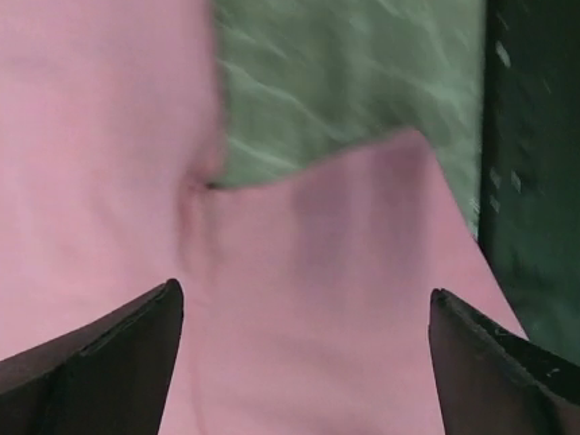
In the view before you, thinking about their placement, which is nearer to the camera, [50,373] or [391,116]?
[50,373]

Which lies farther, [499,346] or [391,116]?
[391,116]

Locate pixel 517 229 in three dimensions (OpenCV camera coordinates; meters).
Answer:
(0.099, 0.005, 0.224)

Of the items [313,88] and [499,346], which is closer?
[499,346]

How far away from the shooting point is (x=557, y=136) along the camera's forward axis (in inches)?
8.51

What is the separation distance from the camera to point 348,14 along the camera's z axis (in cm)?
23.0

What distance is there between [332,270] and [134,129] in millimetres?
113

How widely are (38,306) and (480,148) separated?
8.97 inches

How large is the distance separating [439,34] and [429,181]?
6.3cm

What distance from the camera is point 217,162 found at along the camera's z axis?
24.8cm

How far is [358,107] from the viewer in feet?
0.77

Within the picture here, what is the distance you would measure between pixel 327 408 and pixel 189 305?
8.3 cm

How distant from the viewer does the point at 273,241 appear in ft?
0.81

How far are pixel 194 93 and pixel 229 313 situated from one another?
10.4 cm

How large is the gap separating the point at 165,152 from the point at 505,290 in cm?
16.8

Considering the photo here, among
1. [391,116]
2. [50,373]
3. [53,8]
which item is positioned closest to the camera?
[50,373]

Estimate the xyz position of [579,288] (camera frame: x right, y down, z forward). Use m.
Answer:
(0.126, 0.031, 0.220)

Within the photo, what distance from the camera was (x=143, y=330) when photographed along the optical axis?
4.73 inches

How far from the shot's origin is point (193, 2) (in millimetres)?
242

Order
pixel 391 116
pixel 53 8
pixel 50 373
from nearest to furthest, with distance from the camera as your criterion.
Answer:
pixel 50 373 → pixel 391 116 → pixel 53 8

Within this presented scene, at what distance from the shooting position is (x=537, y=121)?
0.22 meters

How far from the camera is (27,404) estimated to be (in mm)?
75

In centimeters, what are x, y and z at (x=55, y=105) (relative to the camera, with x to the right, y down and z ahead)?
(-11.1, -5.3, 25.9)
